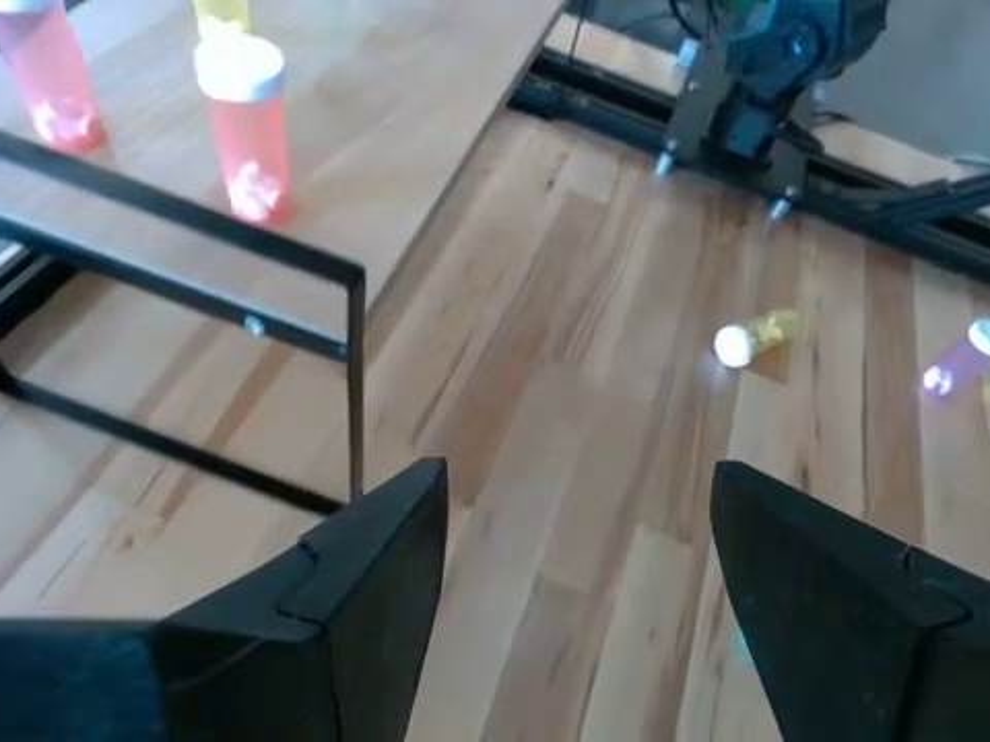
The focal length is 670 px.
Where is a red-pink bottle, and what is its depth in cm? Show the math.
Pixel: (48, 52)
Endpoints: (16, 82), (79, 51)
Span in pixels = sqrt((79 - 16)**2 + (82 - 51)**2) = 70 px
Actual span ~ 2.4 cm
Distance = focal length * actual span / span in pixels = 670 * 2.4 / 70 = 23.0 cm
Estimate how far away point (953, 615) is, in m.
0.061
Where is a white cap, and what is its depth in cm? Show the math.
Pixel: (236, 58)
Endpoints: (194, 68), (283, 68)
Span in pixels = 283 - 194 = 89 px
Actual span ~ 2.6 cm
Distance = focal length * actual span / span in pixels = 670 * 2.6 / 89 = 19.6 cm
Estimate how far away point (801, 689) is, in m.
0.080
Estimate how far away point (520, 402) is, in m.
0.407
